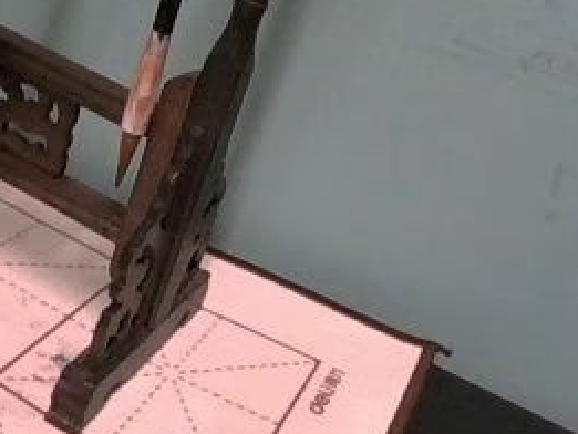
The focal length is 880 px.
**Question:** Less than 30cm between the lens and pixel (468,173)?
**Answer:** No.

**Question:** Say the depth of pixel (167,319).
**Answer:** 35.3cm.

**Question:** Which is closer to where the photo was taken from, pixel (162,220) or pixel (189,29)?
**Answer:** Pixel (162,220).

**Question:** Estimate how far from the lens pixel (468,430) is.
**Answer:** 37.8cm.

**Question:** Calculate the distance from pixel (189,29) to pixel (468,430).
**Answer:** 22.5cm.

